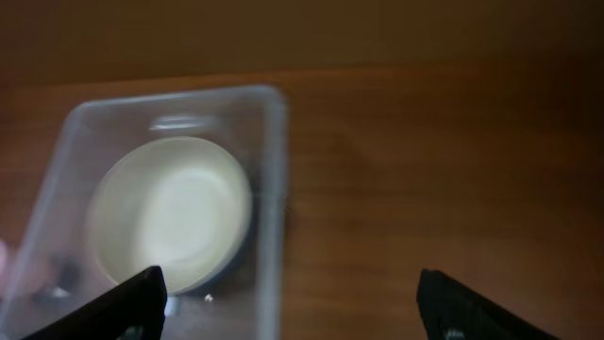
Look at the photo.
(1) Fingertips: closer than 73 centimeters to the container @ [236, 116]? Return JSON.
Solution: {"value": true}
